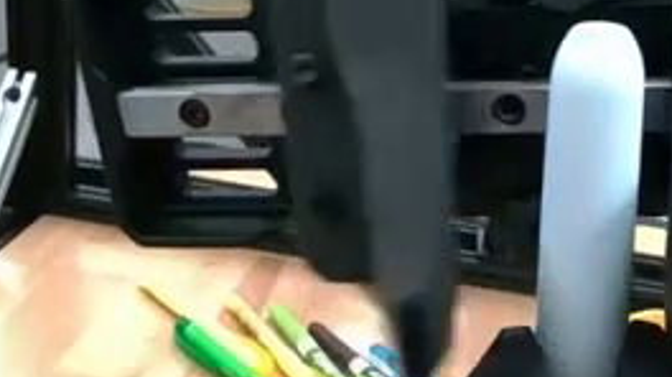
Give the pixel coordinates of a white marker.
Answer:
(594, 215)

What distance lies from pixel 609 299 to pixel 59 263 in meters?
0.541

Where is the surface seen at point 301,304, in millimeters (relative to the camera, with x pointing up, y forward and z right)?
(-80, 571, -21)

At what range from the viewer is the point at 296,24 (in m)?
0.140

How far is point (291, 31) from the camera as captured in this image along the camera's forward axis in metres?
0.141

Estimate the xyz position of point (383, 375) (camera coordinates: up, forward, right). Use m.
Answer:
(-0.111, 0.486, 0.029)

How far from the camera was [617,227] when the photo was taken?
87mm

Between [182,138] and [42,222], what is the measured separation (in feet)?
1.605

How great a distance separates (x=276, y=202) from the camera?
0.582ft

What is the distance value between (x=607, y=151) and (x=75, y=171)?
1.992 ft

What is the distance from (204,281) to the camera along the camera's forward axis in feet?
1.914

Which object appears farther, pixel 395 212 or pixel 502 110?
pixel 502 110

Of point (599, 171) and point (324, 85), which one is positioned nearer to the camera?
point (599, 171)

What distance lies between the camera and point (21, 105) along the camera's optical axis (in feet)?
1.966

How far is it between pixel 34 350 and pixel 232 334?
4.25 inches

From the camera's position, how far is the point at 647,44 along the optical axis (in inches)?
5.62

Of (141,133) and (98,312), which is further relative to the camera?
(98,312)

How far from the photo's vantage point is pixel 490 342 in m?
0.548
